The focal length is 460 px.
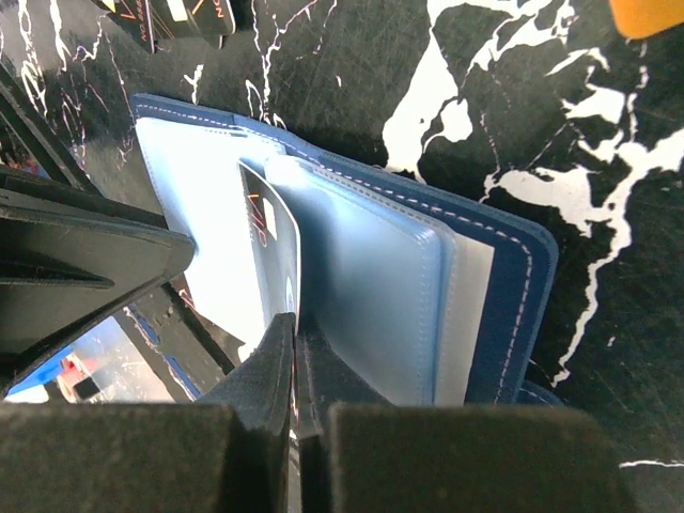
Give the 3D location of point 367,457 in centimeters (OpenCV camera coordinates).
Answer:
(0.2, 1.4, 3.2)

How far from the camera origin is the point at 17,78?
26.4 centimetres

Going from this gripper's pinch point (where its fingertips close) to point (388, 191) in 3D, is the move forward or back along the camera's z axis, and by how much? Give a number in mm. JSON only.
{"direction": "back", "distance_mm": 42}

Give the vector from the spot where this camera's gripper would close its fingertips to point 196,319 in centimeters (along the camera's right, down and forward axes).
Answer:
(-7.1, 1.6, 11.8)

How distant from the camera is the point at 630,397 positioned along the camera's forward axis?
3.93 inches

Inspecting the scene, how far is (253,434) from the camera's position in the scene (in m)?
0.042

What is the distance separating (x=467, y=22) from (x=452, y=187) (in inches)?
1.29

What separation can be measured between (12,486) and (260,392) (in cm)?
5.4

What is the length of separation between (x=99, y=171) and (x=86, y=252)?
11.2 centimetres

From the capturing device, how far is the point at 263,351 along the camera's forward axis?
10.6cm

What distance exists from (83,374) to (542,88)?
79.3 centimetres

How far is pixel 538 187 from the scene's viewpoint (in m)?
0.092

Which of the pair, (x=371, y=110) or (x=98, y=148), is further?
(x=98, y=148)

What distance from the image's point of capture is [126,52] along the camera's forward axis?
16.8 centimetres

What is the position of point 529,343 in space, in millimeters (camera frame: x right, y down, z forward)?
(39, 18, 99)

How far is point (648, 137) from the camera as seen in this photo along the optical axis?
77 millimetres

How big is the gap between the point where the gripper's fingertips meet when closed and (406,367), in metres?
0.046

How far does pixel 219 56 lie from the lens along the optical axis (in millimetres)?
134

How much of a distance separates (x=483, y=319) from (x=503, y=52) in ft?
0.170

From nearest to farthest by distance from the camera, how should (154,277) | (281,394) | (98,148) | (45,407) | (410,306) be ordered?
1. (45,407)
2. (281,394)
3. (410,306)
4. (154,277)
5. (98,148)

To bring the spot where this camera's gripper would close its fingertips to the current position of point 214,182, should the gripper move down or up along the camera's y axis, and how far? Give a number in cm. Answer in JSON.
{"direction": "up", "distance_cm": 4.5}

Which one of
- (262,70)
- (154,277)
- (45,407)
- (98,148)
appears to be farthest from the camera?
(98,148)

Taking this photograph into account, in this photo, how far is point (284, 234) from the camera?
0.417ft

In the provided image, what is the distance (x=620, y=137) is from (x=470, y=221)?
0.092ft

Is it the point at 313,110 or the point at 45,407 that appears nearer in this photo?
the point at 45,407

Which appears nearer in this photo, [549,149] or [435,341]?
[549,149]

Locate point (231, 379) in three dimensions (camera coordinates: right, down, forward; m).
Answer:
(-0.022, 0.024, 0.088)
